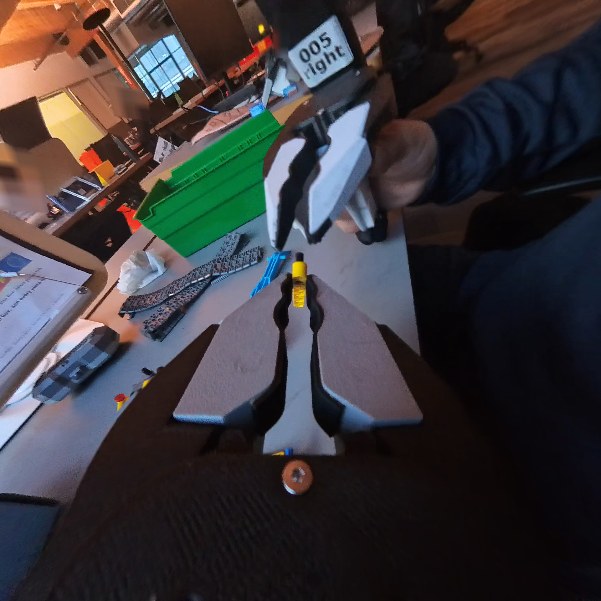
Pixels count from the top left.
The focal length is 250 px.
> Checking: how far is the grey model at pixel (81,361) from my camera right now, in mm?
321 mm.
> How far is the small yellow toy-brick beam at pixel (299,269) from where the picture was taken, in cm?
13.5 cm.
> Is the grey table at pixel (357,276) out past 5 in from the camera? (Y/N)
Y.
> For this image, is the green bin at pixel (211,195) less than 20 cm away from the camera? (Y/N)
N.
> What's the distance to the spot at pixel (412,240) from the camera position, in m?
1.181 m.
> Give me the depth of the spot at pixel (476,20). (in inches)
112.8 in.
